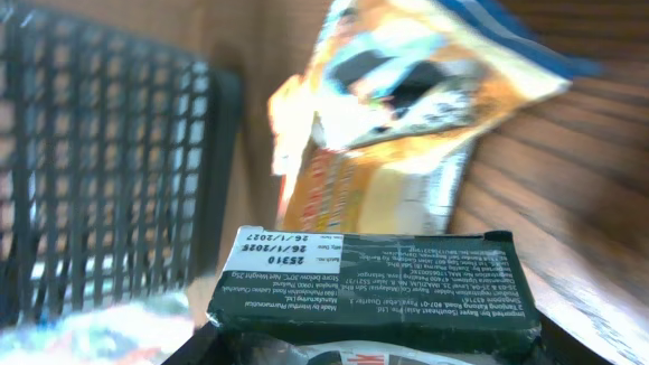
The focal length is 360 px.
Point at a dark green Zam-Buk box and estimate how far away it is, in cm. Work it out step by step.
Position in the image: (429, 293)
Edge pixels: (216, 288), (531, 293)
Size in pixels = sqrt((531 - 216)^2 + (293 - 288)^2) = 315 px
Actual size ≈ 6.3 cm
Distance = focal length * actual size / size in pixels = 360 * 6.3 / 315 = 7.2 cm
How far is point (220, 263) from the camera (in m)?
0.55
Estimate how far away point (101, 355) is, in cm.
93.7
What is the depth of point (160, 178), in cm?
46.1
